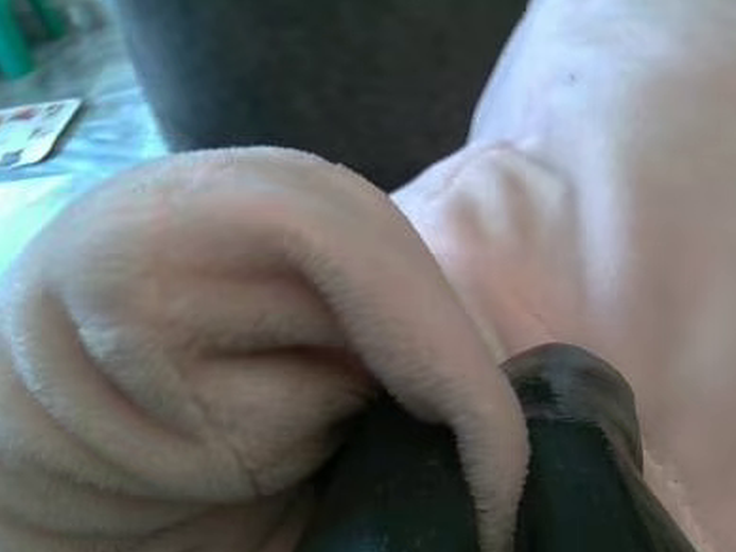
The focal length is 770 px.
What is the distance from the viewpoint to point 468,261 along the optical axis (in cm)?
11.8

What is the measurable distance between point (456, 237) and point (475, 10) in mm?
371

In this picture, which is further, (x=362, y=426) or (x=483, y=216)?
(x=483, y=216)

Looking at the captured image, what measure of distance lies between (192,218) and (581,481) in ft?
0.13

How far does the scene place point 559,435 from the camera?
2.59 inches

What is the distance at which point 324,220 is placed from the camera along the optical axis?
67 millimetres

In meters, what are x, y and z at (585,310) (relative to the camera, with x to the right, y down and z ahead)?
(0.033, 0.005, 0.113)

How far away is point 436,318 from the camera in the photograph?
0.07 meters

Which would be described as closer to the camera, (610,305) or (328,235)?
(328,235)

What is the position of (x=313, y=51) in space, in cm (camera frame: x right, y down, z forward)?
(-3.3, -13.4, 47.0)

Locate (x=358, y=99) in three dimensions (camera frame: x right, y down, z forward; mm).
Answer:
(-5, -108, 474)

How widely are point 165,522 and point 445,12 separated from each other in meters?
0.43

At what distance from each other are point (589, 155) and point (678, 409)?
0.181ft

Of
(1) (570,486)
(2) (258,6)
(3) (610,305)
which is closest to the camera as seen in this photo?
(1) (570,486)

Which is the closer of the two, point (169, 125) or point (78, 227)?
point (78, 227)

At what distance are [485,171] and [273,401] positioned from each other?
83 millimetres

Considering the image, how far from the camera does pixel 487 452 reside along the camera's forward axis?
2.48 inches

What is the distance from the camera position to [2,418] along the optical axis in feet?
0.23

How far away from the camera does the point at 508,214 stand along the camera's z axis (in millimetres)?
128

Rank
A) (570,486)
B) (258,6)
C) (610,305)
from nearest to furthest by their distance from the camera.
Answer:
(570,486), (610,305), (258,6)

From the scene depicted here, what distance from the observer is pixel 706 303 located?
11.2cm

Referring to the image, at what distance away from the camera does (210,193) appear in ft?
0.23
